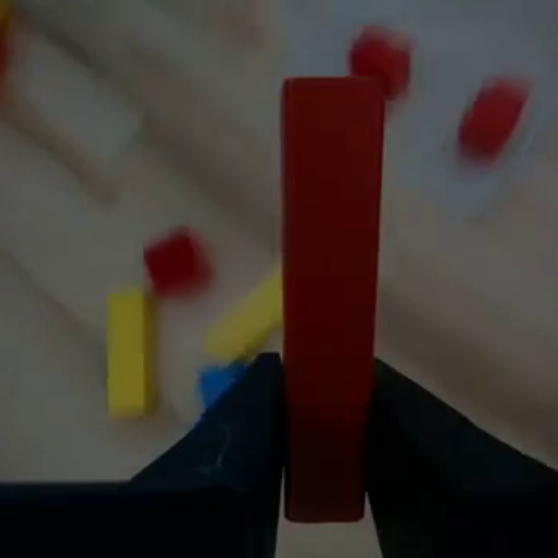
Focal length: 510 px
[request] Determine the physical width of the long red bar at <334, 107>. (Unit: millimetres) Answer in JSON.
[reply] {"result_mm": 14}
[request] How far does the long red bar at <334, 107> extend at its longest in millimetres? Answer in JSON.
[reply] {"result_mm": 74}
